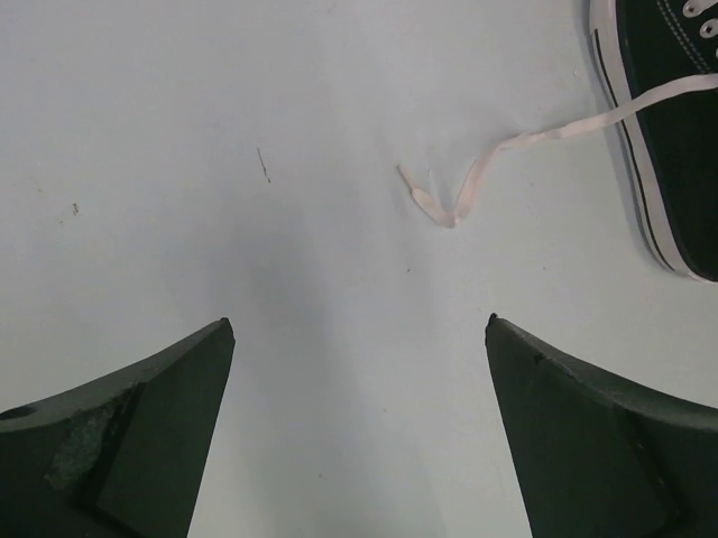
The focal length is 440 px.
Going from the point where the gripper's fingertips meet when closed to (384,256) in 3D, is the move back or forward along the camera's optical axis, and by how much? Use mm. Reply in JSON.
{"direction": "forward", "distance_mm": 154}

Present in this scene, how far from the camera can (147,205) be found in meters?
0.305

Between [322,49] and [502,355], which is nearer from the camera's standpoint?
[502,355]

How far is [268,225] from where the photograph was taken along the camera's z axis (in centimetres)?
30.4

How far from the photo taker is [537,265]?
0.987 feet

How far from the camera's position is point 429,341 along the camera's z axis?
306mm

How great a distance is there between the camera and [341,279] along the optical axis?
30.5 cm

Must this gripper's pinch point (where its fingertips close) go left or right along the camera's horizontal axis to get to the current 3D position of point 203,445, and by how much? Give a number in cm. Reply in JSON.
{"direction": "left", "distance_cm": 4.3}

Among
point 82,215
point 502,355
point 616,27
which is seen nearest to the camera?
point 502,355

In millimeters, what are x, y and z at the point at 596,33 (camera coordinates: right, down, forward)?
(152, -156, 283)

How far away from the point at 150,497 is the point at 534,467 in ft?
0.292

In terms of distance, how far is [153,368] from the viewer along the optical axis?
97 millimetres

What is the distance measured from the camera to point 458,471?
0.311 m

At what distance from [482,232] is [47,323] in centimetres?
31.6

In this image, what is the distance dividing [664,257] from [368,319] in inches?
7.87

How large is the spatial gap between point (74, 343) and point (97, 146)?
141 mm

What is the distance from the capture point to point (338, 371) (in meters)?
0.309

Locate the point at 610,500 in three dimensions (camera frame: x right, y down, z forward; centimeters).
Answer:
(4.3, 4.0, 7.6)

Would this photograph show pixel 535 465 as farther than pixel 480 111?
No

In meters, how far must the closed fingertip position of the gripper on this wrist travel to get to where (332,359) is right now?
0.166

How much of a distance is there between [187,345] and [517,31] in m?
0.295

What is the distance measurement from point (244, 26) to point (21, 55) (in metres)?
0.156

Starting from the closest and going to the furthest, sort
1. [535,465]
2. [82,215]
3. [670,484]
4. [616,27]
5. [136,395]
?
1. [670,484]
2. [136,395]
3. [535,465]
4. [616,27]
5. [82,215]

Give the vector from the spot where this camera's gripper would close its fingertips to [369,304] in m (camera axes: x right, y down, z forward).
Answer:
(0.007, 0.004, 0.156)

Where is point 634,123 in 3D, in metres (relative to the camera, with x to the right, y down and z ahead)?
(0.174, -0.095, 0.278)

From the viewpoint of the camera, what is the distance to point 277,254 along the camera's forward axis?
1.000 feet
